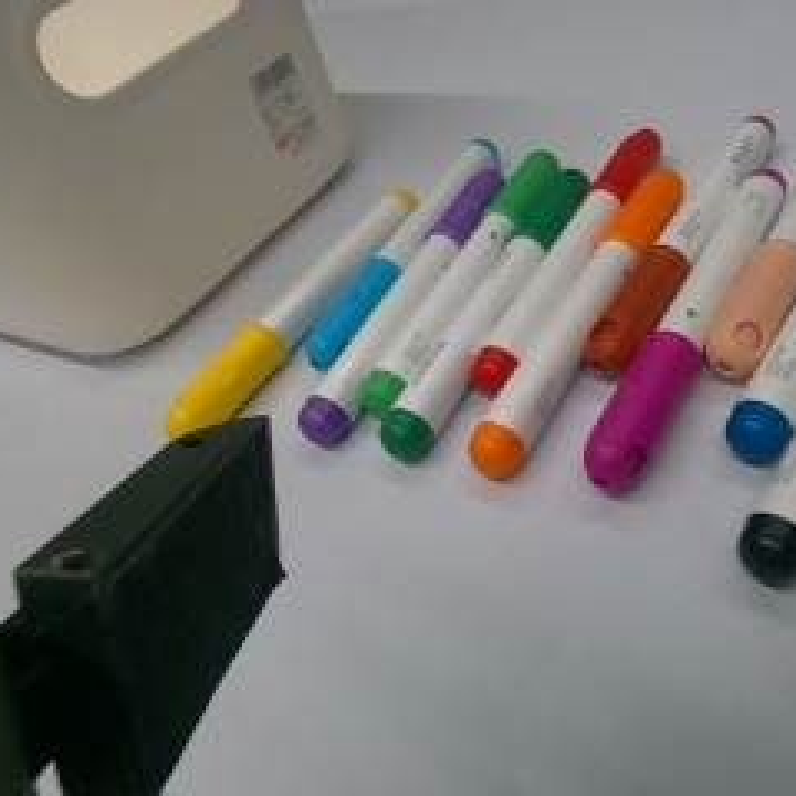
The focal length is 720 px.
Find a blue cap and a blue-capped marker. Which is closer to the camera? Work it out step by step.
Blue cap: pixel (757, 426), depth ≈ 17.4 cm
Blue-capped marker: pixel (336, 326), depth ≈ 24.0 cm
Compare the depths: 17.4 < 24.0
Answer: blue cap
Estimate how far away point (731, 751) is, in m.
0.14
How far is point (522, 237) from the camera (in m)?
0.25
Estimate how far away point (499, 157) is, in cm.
32.2
